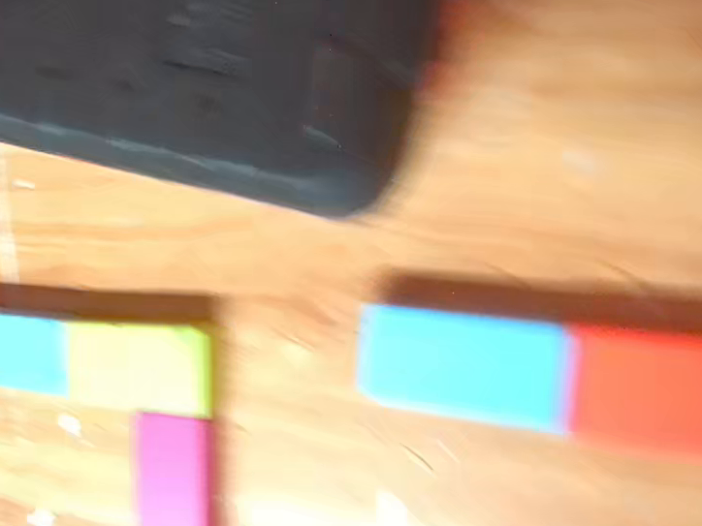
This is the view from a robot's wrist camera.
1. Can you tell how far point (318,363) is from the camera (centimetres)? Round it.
~23 cm
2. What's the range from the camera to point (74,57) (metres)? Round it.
~0.19 m
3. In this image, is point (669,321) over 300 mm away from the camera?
no
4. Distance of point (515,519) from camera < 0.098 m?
no
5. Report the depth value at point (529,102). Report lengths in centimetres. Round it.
~22 cm
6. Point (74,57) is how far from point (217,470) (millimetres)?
~146 mm
